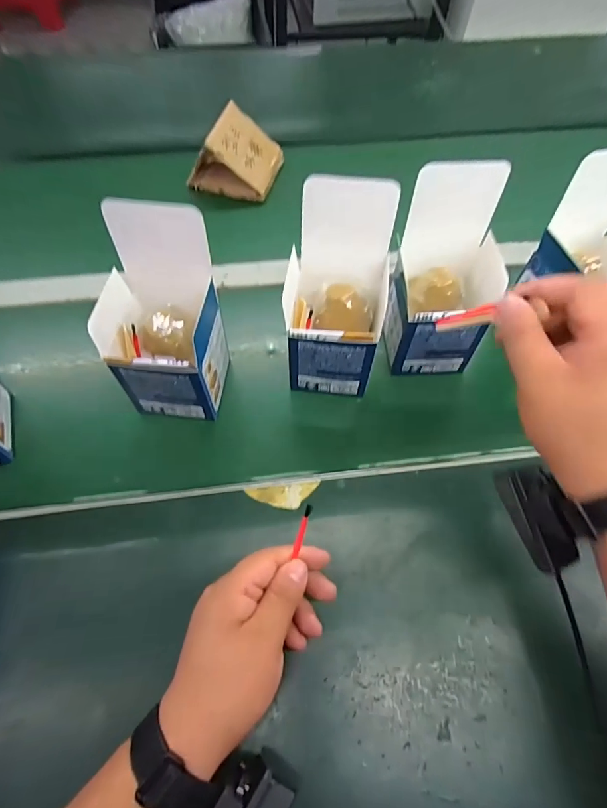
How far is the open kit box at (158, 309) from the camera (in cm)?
38.2
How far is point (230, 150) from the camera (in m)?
0.570
